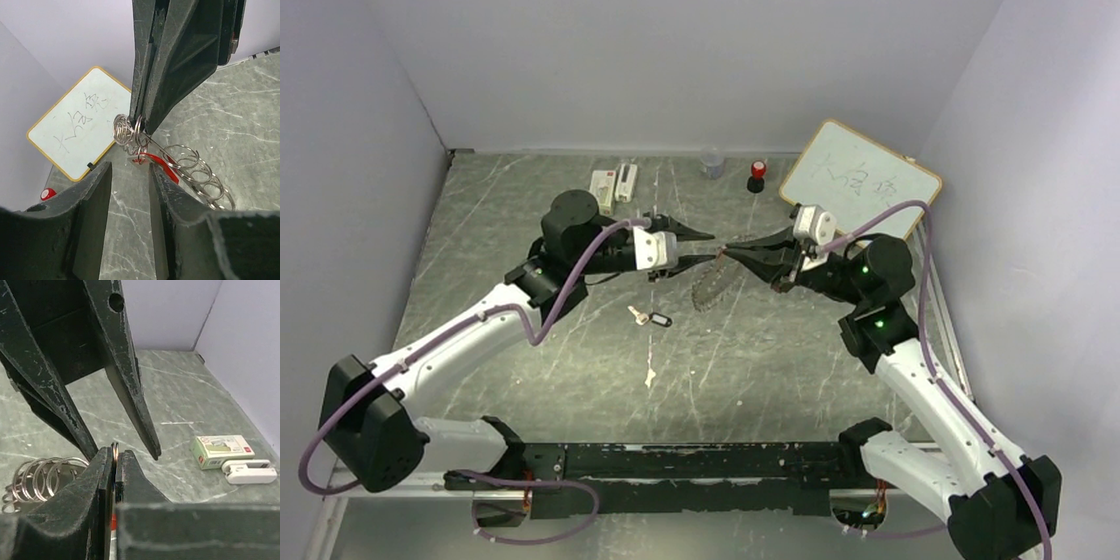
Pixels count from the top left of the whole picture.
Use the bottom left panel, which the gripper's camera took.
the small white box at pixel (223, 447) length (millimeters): 120
